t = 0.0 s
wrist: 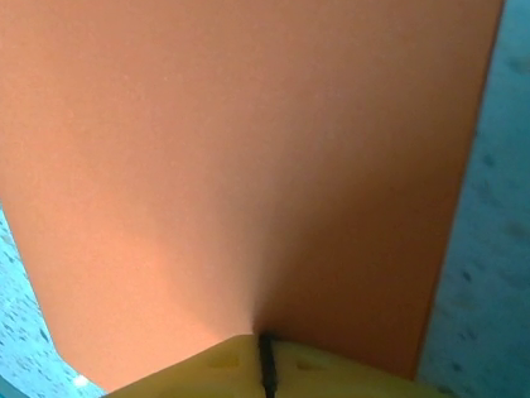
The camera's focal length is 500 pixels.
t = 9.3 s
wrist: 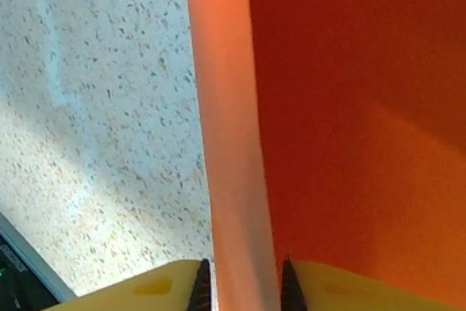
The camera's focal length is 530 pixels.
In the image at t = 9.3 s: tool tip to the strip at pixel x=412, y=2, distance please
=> I'd put it at 0.057 m.
